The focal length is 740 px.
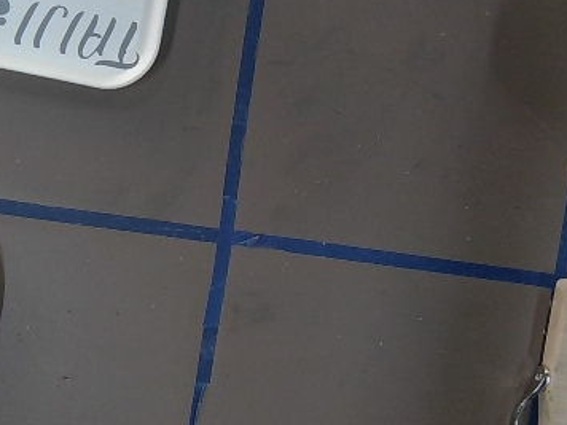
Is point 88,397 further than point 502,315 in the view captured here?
No

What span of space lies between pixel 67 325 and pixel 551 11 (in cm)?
39.0

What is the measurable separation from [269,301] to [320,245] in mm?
51

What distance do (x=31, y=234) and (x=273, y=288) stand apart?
0.166 m

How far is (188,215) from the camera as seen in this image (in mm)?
492

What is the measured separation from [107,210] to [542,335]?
0.313m

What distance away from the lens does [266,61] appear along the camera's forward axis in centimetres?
49.5

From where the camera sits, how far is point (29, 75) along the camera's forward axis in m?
0.472

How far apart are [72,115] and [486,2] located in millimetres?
287

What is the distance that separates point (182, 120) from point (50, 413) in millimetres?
216

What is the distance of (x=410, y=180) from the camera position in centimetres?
51.4

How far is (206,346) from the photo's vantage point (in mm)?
499

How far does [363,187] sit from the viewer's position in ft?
1.671

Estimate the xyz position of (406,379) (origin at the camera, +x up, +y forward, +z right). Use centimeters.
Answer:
(-11.6, 52.0, 8.5)

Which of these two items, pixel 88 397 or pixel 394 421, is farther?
pixel 394 421

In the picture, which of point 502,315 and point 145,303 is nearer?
point 145,303

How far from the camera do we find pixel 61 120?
47.7cm

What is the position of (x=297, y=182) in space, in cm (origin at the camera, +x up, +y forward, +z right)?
(2.0, 50.2, 0.9)

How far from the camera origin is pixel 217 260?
497 millimetres

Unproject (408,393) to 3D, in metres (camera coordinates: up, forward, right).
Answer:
(-0.126, 0.521, 0.087)

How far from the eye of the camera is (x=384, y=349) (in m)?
0.517
